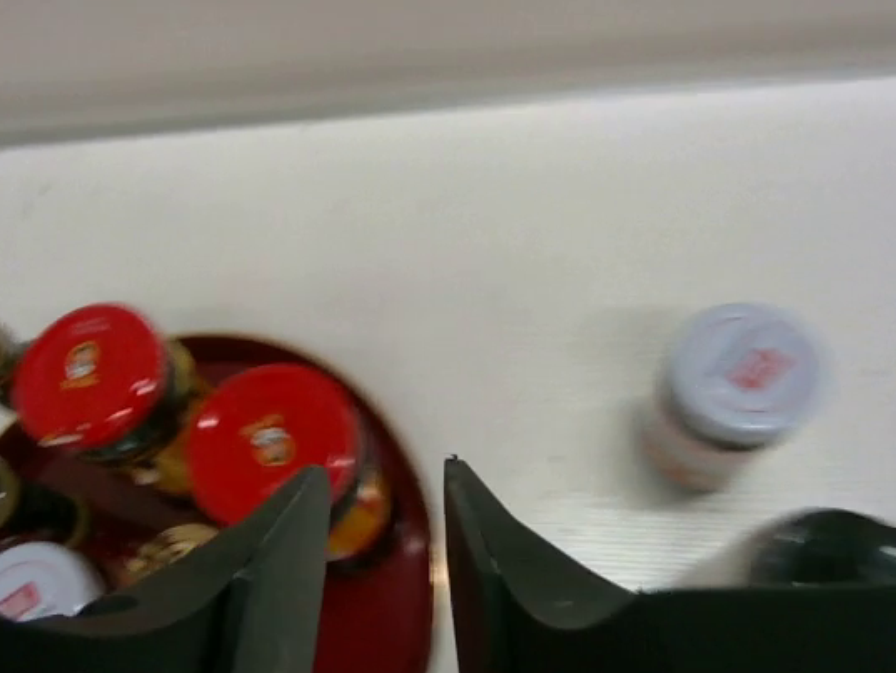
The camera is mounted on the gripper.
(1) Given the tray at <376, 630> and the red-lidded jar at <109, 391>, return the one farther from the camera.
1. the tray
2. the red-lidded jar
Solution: 1
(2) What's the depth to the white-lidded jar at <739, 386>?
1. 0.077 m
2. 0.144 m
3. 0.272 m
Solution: 3
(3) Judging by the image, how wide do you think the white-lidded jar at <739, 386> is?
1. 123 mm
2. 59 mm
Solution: 2
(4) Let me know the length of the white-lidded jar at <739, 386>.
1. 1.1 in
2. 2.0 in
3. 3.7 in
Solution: 3
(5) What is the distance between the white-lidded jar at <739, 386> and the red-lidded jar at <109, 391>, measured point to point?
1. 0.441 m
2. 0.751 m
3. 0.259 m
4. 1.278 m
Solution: 3
